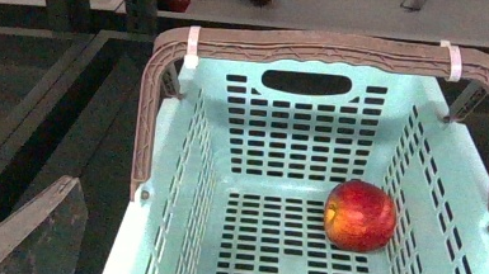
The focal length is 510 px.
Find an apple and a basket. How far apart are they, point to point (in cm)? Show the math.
Apple: pixel (358, 215), depth ~ 54.9 cm
Basket: pixel (217, 182), depth ~ 65.8 cm
Gap across the image ~ 15.8 cm
Depth gap = 65.8 - 54.9 = 10.9 cm
Total distance = sqrt(gap across the image**2 + depth gap**2) = sqrt(15.8**2 + 10.9**2) = 19.2 cm
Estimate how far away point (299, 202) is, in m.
0.652
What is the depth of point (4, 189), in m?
0.604
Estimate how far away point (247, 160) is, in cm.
65.6
